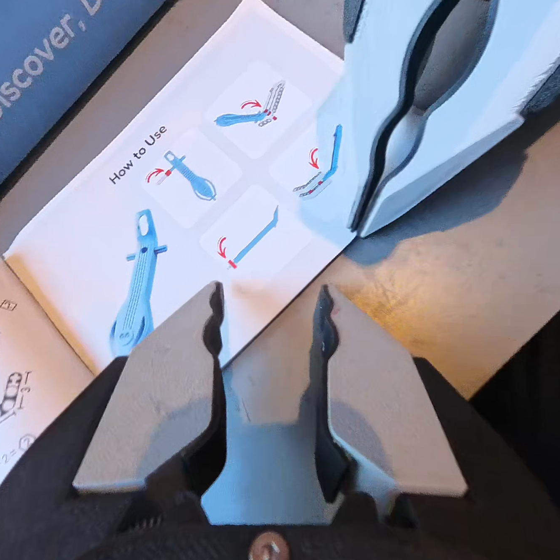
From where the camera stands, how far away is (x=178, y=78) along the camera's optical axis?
0.646 feet

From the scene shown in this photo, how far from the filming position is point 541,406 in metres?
0.212

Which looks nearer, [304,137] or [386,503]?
[386,503]

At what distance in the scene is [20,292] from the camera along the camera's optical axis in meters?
0.157

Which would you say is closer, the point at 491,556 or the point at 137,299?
the point at 491,556

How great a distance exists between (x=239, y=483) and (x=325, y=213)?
129mm

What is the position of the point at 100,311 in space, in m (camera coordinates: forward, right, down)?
(0.168, -0.091, 0.017)

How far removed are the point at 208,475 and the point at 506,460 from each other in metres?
0.061

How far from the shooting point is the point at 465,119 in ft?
0.373

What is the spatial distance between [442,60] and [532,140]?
0.186 feet

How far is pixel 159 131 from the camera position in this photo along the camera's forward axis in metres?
0.190

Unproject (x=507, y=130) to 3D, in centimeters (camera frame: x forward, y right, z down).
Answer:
(11.2, 6.9, -4.4)

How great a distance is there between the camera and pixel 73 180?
19.1 centimetres

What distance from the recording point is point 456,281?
14.9cm

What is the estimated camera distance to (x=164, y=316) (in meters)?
0.162

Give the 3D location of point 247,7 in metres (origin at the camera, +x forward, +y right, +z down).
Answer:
(0.201, -0.018, -0.144)

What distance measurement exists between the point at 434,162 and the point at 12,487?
5.64 inches

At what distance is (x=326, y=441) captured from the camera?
2.70 inches

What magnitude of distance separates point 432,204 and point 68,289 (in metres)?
0.183

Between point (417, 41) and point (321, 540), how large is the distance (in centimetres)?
13.6
